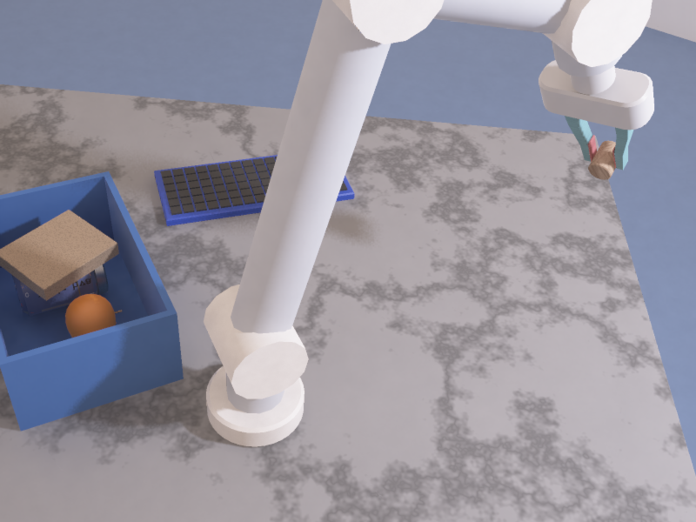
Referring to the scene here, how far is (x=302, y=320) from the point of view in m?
1.16

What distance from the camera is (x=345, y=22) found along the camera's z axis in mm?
711

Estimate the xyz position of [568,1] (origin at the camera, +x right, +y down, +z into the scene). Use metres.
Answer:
(0.203, -0.240, 0.779)

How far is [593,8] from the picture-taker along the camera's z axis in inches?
30.44

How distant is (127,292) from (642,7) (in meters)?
0.75

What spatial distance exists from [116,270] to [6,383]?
298 mm

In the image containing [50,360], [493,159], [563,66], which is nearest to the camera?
[563,66]

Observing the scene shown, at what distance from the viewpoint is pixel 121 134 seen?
1460mm

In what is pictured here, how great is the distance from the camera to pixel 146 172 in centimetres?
138.5

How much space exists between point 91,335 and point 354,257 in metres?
0.44

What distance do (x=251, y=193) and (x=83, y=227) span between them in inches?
11.90

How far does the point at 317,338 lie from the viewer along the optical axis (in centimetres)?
114.1

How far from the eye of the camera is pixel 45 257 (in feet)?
3.50

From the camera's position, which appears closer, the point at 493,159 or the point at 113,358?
the point at 113,358

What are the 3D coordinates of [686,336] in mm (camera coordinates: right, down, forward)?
(980, 218, 2442)

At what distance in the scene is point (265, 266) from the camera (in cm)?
86.4

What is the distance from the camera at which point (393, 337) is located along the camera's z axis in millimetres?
1153

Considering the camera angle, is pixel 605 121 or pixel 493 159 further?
pixel 493 159

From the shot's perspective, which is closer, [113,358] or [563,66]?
[563,66]

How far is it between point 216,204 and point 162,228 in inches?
3.58

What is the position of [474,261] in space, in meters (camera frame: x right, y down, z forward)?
(0.192, 0.001, 1.278)

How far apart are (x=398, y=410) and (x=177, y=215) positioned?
18.59 inches

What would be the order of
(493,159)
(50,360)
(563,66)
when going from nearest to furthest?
(563,66), (50,360), (493,159)
